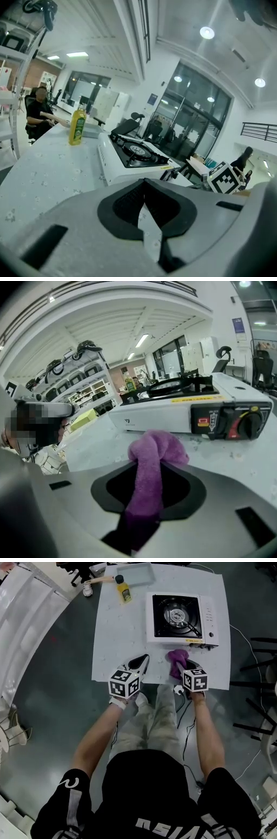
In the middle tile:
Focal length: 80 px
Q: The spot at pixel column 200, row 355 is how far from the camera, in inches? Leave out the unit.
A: 70.6
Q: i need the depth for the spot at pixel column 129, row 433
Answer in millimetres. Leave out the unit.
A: 230
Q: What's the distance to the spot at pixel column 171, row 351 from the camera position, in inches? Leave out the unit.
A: 138.2
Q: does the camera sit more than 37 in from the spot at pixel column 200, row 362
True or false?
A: True
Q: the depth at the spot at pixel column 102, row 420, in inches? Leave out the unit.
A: 16.9
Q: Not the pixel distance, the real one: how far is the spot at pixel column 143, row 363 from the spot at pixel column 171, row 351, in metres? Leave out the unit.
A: 2.432
